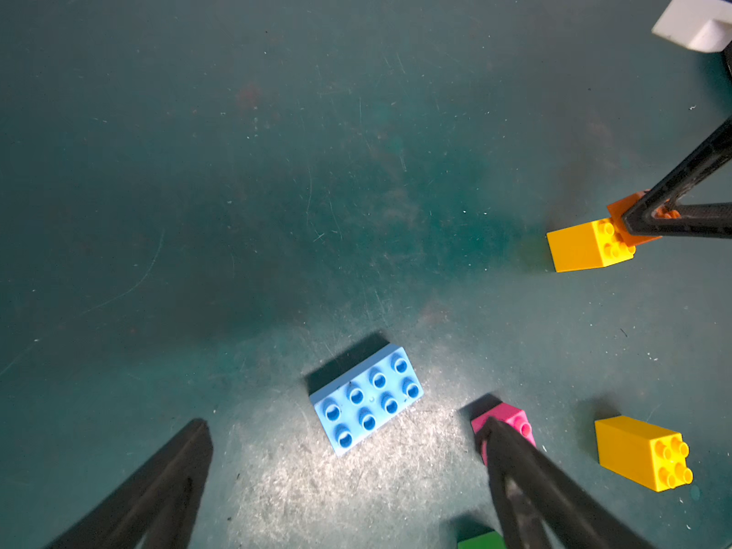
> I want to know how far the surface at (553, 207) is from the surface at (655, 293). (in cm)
Best guess: 12.9 cm.
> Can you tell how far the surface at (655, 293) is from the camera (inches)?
I'd say 11.6 in.
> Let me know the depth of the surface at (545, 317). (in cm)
Depth: 25.2 cm.
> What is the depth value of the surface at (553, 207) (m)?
0.266 m.
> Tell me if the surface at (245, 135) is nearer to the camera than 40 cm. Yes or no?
yes
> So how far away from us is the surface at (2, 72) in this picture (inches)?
6.0 in.
